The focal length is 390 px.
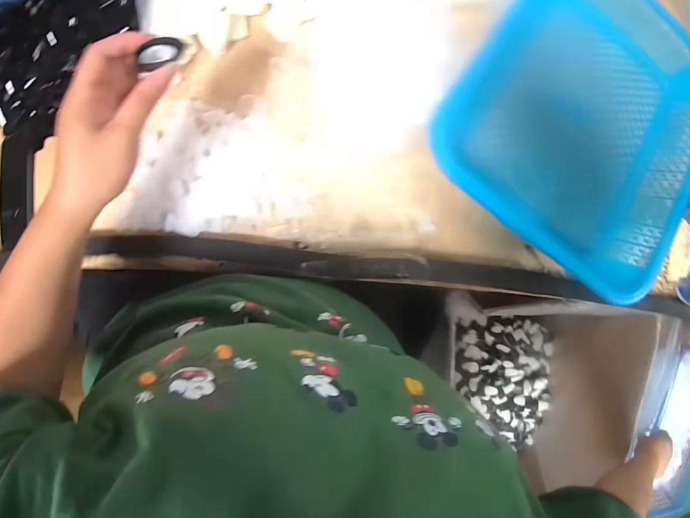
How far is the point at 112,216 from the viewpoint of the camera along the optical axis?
382 millimetres

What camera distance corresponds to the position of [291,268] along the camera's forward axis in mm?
392

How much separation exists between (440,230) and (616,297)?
0.628 feet

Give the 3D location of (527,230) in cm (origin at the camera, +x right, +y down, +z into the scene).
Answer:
(15.7, -2.9, 31.5)

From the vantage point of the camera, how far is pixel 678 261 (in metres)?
0.349

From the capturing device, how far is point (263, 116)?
0.368 metres

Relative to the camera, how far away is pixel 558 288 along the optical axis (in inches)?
14.32

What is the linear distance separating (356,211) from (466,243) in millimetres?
115

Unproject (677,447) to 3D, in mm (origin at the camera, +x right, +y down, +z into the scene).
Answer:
(776, 397, 577)

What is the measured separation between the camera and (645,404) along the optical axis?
1.559 ft

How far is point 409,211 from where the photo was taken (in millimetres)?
385

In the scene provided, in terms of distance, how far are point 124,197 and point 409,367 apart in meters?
0.346

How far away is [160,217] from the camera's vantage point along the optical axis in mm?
372

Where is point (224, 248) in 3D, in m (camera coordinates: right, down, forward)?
(-0.122, -0.013, 0.387)

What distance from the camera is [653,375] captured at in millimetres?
449
